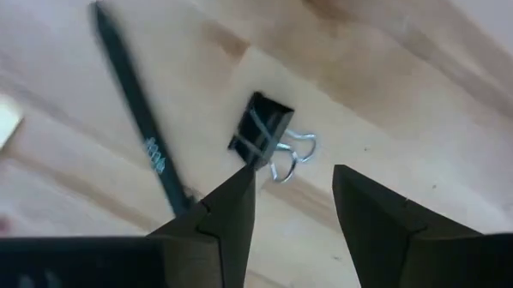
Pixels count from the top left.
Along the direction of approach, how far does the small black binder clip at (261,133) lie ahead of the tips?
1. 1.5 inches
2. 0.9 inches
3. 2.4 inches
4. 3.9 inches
2. 0.9 inches

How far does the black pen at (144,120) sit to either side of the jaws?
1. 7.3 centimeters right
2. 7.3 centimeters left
2. 7.3 centimeters left

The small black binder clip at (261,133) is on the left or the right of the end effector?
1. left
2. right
1. left

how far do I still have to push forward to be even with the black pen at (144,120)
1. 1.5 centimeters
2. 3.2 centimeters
2. 3.2 centimeters

